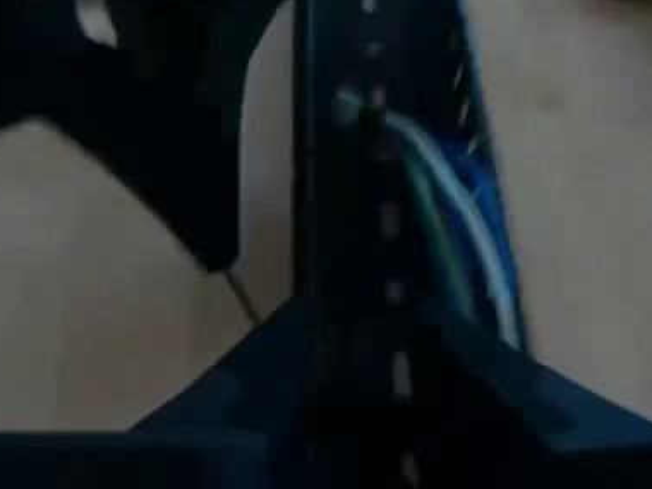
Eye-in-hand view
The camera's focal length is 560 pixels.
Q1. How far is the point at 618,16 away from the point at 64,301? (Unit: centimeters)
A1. It's about 22.9 centimeters.

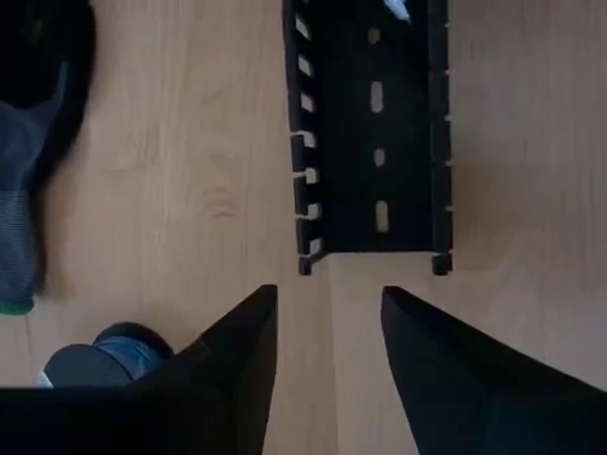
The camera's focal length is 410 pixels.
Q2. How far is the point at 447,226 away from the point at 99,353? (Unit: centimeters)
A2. It's about 17.2 centimeters.

